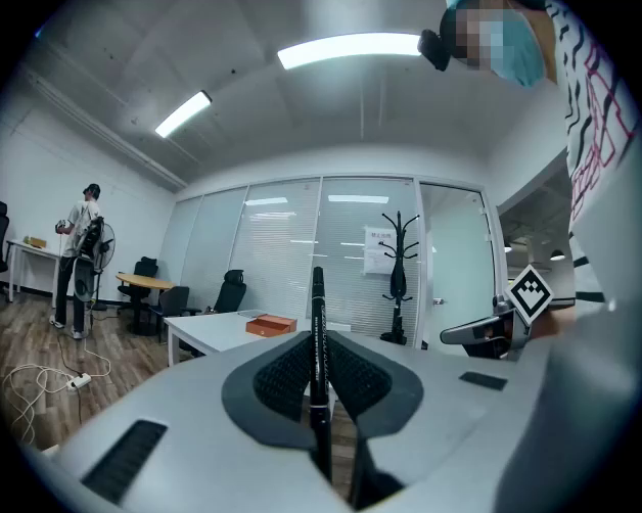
Find the depth of pixel (297,313).
(a) 4.9 feet (b) 2.7 feet
a
Figure out whether pixel (250,294) or pixel (422,329) is nearer the camera.
(a) pixel (422,329) (b) pixel (250,294)
a
How far from the camera would you say pixel (199,301) is?
(a) 6.0 feet (b) 19.5 feet (c) 35.2 feet (d) 10.8 feet
a
Estimate how far from the lens pixel (190,172) is.
(a) 17.3 feet (b) 24.4 feet (c) 8.7 feet (d) 12.3 feet
c
Along the viewing direction, how far away is pixel (382,272)?
(a) 2.2 feet (b) 4.6 feet
b
From the camera, how far is pixel (196,267)?
(a) 6.4 feet (b) 10.6 feet
a
